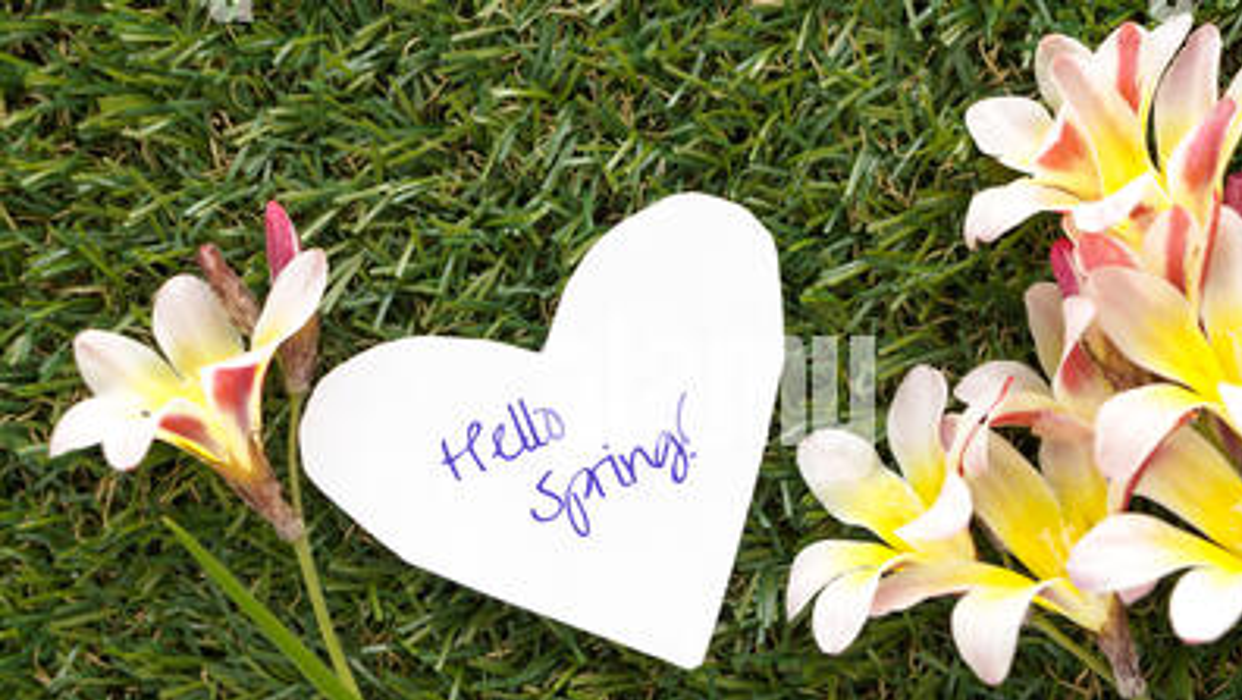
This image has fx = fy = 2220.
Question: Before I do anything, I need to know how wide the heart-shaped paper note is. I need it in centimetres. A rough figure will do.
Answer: 9 centimetres

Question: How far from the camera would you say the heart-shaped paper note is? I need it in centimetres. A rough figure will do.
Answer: 45 centimetres

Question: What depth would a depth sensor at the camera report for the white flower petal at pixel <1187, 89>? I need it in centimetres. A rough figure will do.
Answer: 42 centimetres

